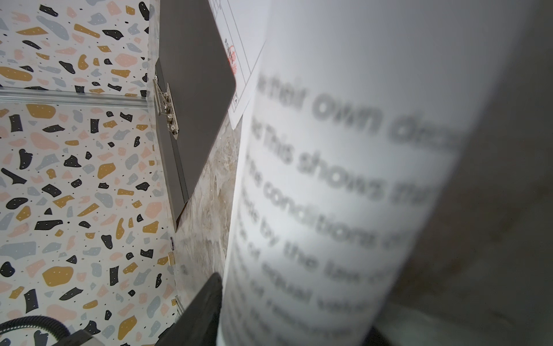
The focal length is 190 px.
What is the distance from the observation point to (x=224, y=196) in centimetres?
19.3

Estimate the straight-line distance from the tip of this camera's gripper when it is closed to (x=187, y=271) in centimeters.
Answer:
42.1

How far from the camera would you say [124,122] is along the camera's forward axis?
757 millimetres

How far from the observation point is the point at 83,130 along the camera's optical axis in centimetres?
68.8

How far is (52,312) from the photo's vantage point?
1.836 ft

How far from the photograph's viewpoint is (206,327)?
6.6cm

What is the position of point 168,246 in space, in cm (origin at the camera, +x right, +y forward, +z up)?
(-40.0, 74.1, -27.0)

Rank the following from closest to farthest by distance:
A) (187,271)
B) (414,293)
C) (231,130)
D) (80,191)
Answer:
(414,293), (231,130), (187,271), (80,191)

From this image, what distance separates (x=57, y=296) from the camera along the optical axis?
1.878 ft

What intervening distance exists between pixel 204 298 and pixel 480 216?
0.09m

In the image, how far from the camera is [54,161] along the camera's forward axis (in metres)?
0.63

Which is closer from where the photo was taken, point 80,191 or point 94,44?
point 94,44

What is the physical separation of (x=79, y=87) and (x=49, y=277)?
1.867 feet

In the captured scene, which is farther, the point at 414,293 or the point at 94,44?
the point at 94,44

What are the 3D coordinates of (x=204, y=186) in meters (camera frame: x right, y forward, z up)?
(-0.087, 0.247, -0.018)

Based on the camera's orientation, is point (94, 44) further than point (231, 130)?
Yes

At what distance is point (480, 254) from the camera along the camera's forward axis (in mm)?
49

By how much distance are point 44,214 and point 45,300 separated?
9.20 inches

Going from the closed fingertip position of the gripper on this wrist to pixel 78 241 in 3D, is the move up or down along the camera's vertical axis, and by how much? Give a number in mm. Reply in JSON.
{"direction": "down", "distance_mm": 160}

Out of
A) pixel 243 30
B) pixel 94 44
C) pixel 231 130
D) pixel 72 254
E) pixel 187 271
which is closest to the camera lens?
pixel 243 30

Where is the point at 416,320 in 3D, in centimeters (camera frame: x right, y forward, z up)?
(4.7, 6.3, -4.6)

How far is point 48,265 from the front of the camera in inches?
22.70

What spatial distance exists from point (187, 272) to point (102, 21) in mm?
622

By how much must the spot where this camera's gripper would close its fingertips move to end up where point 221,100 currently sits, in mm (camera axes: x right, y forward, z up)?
(-44, 76, 108)

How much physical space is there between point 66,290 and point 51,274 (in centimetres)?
6.1

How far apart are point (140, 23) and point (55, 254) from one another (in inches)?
27.08

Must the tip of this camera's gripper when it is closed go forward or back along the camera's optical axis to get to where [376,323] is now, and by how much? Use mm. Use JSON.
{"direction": "back", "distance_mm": 20}
